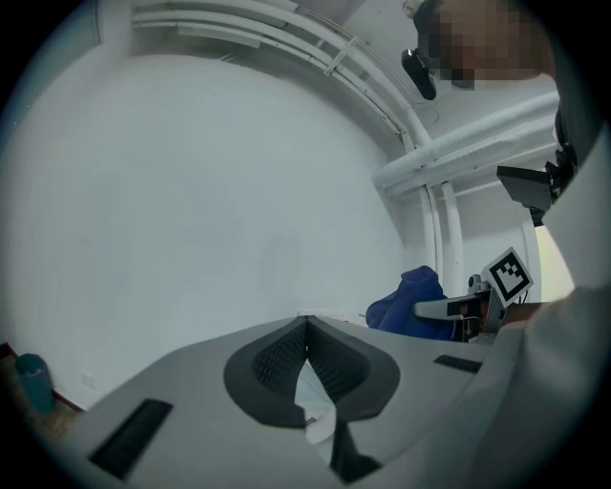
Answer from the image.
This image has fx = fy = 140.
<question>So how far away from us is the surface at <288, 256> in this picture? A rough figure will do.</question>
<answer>67 cm</answer>
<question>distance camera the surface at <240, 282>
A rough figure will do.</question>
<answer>56 cm</answer>
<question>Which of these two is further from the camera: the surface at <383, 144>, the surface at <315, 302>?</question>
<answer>The surface at <383, 144></answer>
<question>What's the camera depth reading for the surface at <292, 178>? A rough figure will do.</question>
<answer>74 cm</answer>
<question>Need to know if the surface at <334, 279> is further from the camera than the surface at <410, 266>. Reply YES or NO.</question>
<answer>NO</answer>
